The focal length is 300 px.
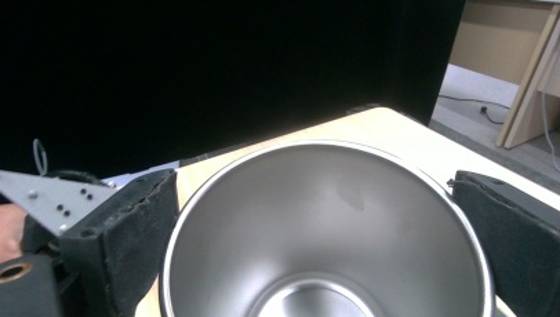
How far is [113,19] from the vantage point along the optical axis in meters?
0.710

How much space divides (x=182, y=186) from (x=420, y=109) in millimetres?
1393

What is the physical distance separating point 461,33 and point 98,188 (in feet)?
6.120

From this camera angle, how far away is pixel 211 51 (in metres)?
0.869

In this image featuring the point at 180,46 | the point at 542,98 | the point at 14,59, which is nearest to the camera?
the point at 14,59

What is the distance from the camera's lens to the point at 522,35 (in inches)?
52.77

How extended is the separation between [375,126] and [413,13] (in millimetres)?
974

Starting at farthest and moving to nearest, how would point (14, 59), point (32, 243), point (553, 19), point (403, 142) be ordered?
point (553, 19) > point (14, 59) > point (403, 142) > point (32, 243)

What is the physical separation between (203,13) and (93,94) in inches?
14.09

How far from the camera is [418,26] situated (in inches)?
50.73

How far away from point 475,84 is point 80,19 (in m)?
2.470

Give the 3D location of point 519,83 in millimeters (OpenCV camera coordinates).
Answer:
(1144, -359, 1408)

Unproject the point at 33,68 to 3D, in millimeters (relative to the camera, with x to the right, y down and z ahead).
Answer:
(-560, -206, 685)

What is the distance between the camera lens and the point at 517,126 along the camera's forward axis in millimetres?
1456

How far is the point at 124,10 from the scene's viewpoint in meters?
0.712

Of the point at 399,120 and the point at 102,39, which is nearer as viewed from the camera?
the point at 399,120

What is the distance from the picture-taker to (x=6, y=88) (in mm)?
684

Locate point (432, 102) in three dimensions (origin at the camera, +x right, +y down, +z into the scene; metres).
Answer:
(0.750, -0.275, 1.461)

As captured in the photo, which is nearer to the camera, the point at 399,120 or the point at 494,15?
the point at 399,120

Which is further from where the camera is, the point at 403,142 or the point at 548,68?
the point at 548,68

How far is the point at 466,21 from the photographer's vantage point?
153.1 cm

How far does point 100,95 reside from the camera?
30.86 inches

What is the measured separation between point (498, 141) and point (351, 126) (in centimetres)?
142.9
